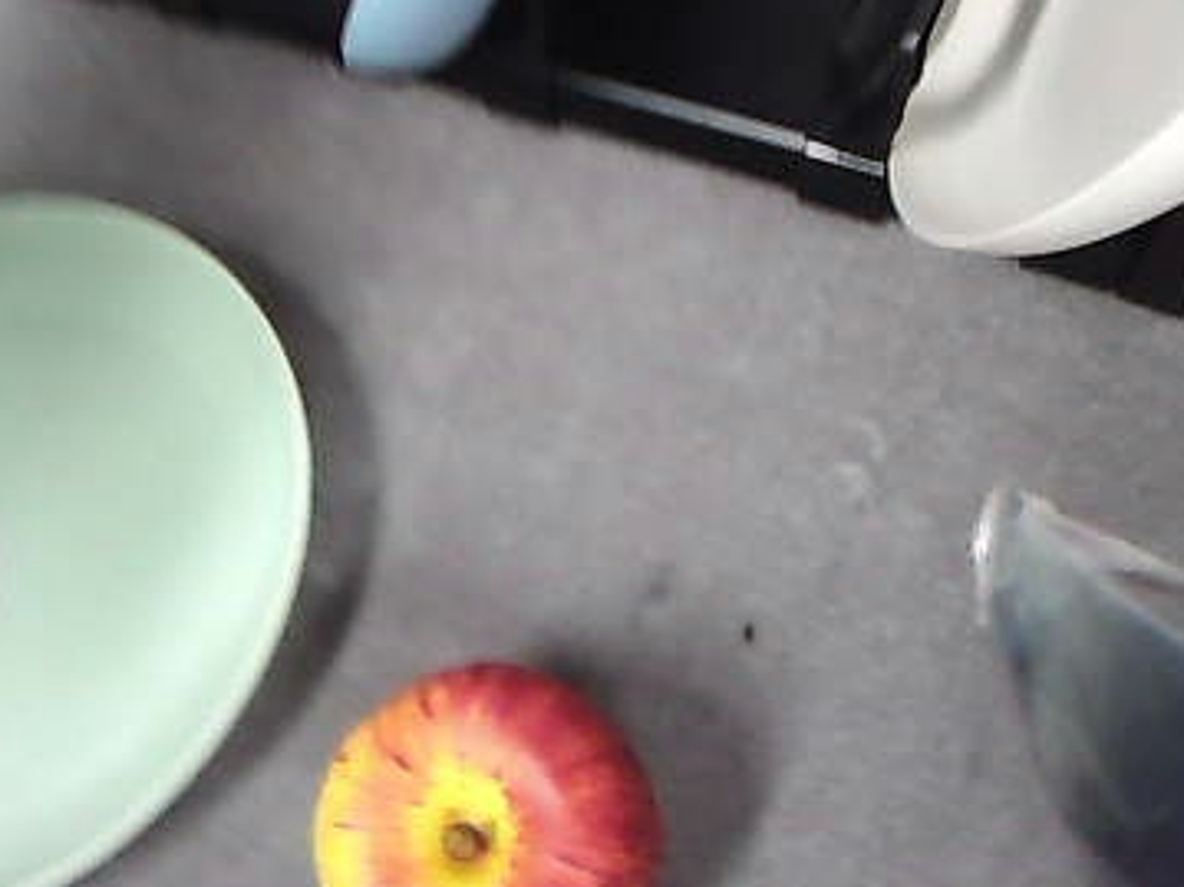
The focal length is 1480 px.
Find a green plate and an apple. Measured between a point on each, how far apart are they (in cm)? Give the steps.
Green plate: pixel (44, 351), depth: about 43.4 cm
Apple: pixel (483, 796), depth: about 29.9 cm
Offset across the image: about 15.1 cm
Depth offset = 43.4 - 29.9 = 13.5 cm
Total distance = sqrt(offset across the image^2 + depth offset^2) = sqrt(15.1^2 + 13.5^2) = 20.3 cm
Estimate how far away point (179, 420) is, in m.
0.415
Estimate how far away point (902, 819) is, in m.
0.337
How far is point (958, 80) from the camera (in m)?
0.397
